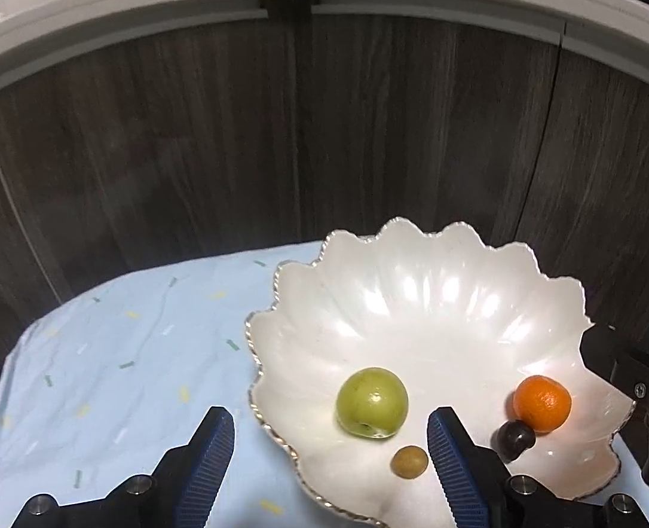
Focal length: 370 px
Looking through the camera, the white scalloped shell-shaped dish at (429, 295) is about 33.3 cm away.
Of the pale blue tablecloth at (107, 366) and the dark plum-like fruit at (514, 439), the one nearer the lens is the dark plum-like fruit.
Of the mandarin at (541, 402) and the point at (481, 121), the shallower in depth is the mandarin at (541, 402).
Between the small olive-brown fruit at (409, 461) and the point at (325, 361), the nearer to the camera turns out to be the small olive-brown fruit at (409, 461).
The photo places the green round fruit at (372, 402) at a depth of 21.3 cm.
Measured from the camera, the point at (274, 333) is 25.4 cm away.
